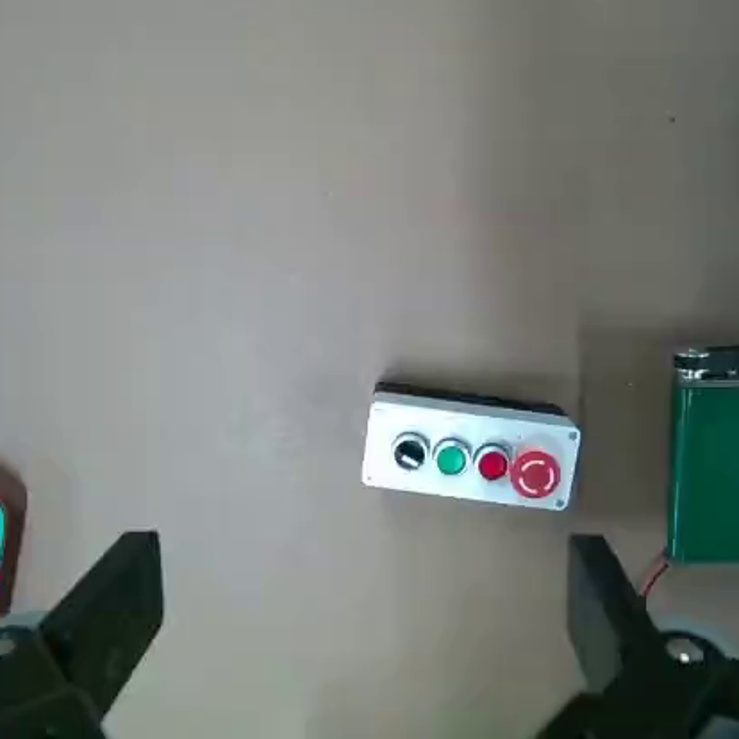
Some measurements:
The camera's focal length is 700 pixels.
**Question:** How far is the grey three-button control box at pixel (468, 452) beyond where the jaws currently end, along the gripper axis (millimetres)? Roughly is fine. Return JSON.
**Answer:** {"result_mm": 388}

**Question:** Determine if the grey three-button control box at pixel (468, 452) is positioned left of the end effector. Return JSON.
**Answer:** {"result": false}

